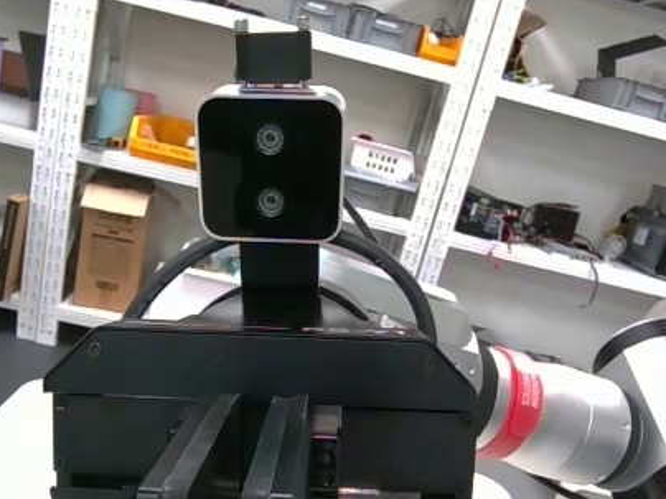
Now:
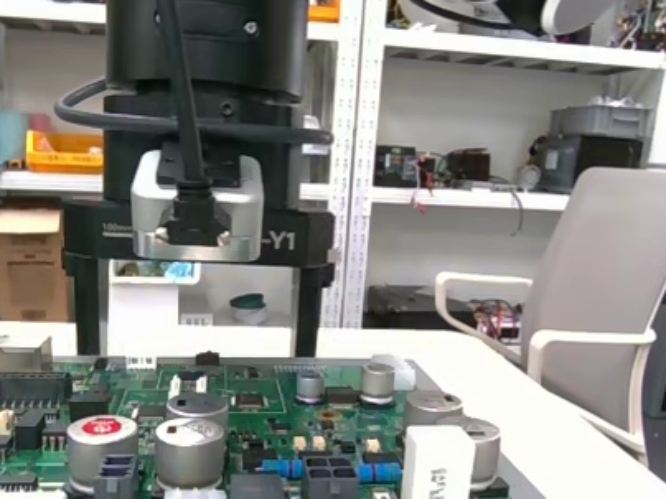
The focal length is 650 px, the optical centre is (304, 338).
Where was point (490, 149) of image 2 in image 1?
[581, 207]
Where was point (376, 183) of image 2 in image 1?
[458, 228]
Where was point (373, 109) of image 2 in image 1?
[470, 157]
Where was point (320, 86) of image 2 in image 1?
[424, 113]
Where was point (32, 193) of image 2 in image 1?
[126, 171]
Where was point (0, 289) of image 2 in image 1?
[81, 256]
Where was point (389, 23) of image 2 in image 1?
[507, 74]
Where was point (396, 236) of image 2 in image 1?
[466, 276]
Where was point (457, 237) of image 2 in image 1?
[526, 290]
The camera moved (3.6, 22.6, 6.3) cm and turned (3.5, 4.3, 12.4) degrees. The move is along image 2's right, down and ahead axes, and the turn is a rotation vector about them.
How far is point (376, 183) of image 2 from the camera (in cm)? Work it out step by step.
In image 1: (458, 228)
Lens distortion: small
Corrected for the turn = (458, 228) rotated by (-3.5, -4.3, -12.4) degrees = (384, 245)
Shift in y = 245 − 183 = 62 px
Pixels from centre = 245 − 338 = -93 px
Depth = (focal length × move down − pixels from centre × move ahead) / shift = (650 × 22.6 − (-93) × 6.3) / 62 = (14690 − (-585.9)) / 62 = 15275.9 / 62 = 246.4 cm
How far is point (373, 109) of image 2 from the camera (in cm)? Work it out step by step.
In image 1: (470, 157)
Lens distortion: small
Corrected for the turn = (470, 157) rotated by (-3.5, -4.3, -12.4) degrees = (380, 176)
Shift in y = 176 − 109 = 67 px
Pixels from centre = 176 − 338 = -162 px
Depth = (focal length × move down − pixels from centre × move ahead) / shift = (650 × 22.6 − (-162) × 6.3) / 67 = (14690 − (-1020.6)) / 67 = 15710.6 / 67 = 234.5 cm
